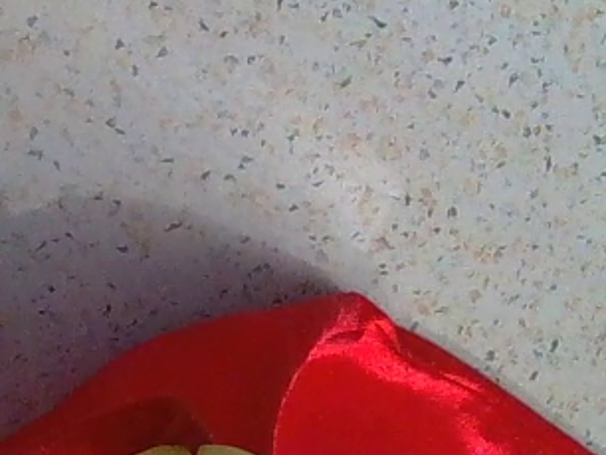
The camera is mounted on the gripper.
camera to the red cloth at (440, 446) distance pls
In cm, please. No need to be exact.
24
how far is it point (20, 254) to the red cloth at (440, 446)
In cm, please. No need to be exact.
14
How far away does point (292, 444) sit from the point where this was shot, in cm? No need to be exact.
21
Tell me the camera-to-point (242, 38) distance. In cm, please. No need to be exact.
18
